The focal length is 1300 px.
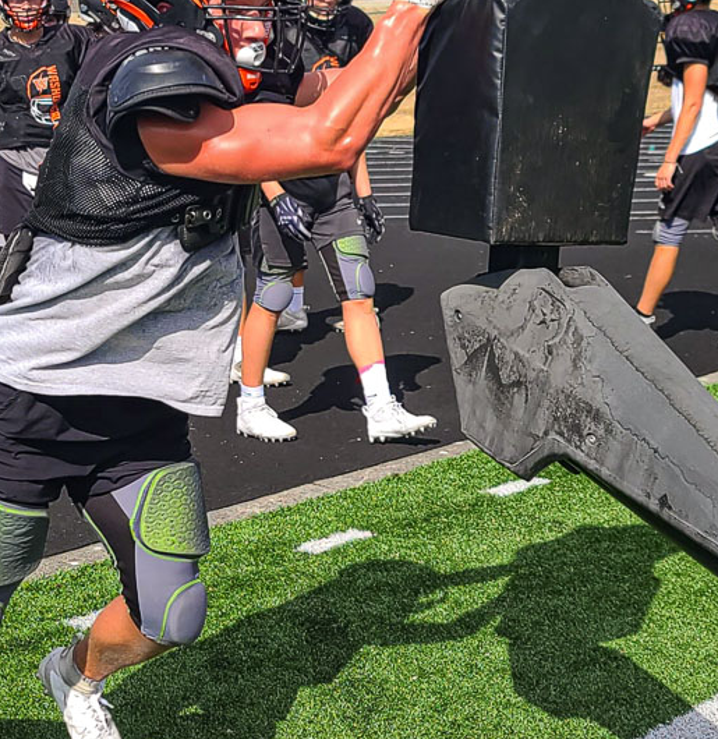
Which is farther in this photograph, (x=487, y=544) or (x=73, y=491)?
(x=487, y=544)

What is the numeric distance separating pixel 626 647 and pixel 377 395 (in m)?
2.30

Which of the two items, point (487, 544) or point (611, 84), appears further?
point (487, 544)

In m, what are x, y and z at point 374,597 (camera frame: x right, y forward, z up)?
(0.05, 4.07, -0.71)

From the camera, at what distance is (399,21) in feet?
7.66

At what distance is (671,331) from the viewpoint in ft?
26.2

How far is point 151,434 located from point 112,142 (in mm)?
716

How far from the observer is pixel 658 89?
1055 inches

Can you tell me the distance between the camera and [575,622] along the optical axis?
3.86 metres

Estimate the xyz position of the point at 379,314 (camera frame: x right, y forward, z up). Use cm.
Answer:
(14, 854, 36)

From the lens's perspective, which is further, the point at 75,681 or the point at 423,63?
the point at 75,681

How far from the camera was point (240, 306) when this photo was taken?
9.57 feet

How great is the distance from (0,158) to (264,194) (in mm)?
1609

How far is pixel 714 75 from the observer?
726cm

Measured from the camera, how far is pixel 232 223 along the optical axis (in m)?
2.74

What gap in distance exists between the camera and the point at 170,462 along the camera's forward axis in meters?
2.94

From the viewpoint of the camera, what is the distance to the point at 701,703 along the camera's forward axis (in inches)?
135

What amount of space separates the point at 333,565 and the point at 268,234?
89.3 inches

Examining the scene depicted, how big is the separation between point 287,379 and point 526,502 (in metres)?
2.34

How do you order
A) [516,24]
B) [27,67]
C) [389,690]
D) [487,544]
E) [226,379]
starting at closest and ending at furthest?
1. [516,24]
2. [226,379]
3. [389,690]
4. [487,544]
5. [27,67]

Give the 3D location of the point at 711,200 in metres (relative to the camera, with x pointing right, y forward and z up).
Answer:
(2.02, 7.48, 0.97)

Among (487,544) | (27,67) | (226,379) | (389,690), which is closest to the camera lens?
(226,379)

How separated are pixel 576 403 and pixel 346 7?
189 inches
